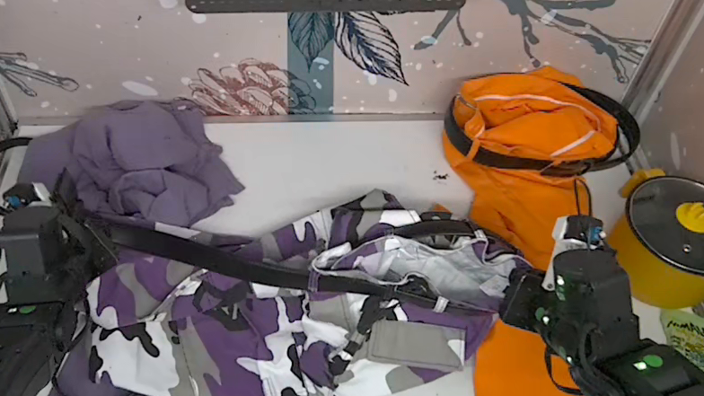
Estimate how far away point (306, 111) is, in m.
1.278
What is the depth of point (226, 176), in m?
1.137
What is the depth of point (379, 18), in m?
1.132
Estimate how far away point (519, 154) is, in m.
1.062
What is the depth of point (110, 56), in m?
1.173
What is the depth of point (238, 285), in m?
0.938
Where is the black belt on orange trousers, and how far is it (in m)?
(598, 162), 1.101 m
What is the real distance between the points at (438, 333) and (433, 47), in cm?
53.3
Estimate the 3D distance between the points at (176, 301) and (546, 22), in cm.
78.0
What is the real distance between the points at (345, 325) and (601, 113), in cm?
65.0
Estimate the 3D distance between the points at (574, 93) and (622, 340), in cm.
64.7
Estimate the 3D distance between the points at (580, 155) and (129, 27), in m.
0.805
